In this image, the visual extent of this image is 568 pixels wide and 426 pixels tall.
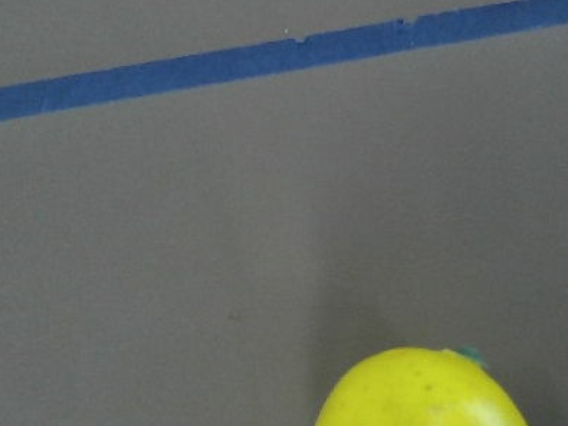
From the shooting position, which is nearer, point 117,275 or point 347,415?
point 347,415

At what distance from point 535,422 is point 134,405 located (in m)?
0.11

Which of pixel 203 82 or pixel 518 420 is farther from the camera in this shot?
pixel 203 82

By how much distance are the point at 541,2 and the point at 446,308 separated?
0.315 ft

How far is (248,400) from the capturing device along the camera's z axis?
19.2cm

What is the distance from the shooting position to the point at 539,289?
0.614ft

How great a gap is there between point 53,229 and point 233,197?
5.2 cm

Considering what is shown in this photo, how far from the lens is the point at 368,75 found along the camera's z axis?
0.639 ft

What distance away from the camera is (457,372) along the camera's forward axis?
0.502 ft

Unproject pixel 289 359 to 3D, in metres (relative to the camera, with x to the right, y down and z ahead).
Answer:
(0.002, 0.041, 0.192)

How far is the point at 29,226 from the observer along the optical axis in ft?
0.66

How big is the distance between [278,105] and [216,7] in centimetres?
3.5

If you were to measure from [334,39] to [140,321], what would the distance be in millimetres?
99

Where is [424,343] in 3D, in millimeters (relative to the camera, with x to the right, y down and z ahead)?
(40, 37, 189)

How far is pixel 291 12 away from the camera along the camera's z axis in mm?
198

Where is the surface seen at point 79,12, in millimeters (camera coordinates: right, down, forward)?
(-60, -59, 202)

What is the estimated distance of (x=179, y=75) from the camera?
19.9 cm

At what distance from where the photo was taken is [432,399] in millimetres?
146

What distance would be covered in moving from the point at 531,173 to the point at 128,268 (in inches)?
4.72

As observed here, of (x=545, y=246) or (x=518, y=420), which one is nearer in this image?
(x=518, y=420)

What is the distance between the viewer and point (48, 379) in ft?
0.65
